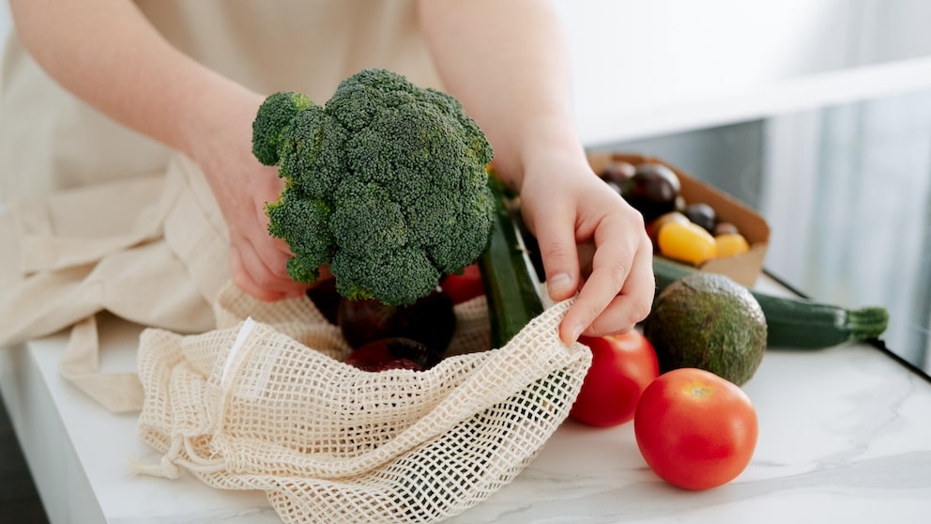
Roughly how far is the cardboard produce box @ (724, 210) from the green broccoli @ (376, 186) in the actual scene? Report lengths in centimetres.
38.9 centimeters.
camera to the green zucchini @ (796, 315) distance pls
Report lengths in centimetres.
95.5 centimeters.
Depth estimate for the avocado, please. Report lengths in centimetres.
88.5 centimeters.
